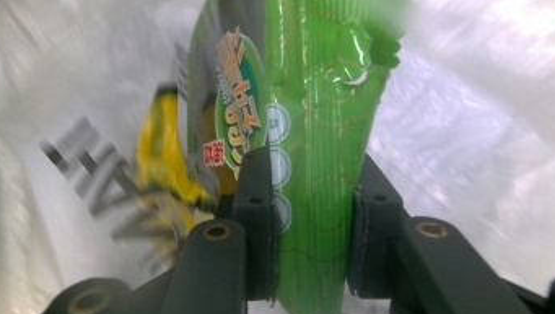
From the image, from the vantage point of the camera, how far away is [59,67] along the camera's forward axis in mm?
272

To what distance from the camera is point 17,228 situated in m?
0.233

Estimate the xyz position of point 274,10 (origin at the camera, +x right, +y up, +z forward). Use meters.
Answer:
(-0.001, 0.034, 0.081)

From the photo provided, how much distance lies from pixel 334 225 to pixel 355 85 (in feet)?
0.106

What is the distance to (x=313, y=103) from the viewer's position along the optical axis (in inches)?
3.18

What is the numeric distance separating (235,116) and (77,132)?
186 mm

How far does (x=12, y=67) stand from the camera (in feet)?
0.941

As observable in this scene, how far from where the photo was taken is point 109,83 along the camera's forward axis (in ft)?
0.825

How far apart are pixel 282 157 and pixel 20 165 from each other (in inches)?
9.81

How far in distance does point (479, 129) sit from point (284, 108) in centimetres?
14.1

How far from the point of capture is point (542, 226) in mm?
160

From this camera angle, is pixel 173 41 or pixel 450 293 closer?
pixel 450 293

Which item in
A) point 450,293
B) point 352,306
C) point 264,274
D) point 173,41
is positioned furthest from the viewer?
point 173,41

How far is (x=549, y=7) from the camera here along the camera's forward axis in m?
0.192

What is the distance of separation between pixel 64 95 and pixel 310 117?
0.813 feet

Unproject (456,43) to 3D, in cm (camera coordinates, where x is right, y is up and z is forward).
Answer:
(10.0, 6.4, 19.8)

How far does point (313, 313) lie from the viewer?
8.7 centimetres

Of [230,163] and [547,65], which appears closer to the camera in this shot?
[230,163]

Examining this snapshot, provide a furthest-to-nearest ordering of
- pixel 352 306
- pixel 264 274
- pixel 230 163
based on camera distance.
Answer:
pixel 352 306 → pixel 230 163 → pixel 264 274

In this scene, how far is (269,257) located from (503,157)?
0.150 m

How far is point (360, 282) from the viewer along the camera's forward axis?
0.260ft

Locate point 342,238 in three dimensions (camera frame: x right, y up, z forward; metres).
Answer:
(0.015, -0.019, 0.082)
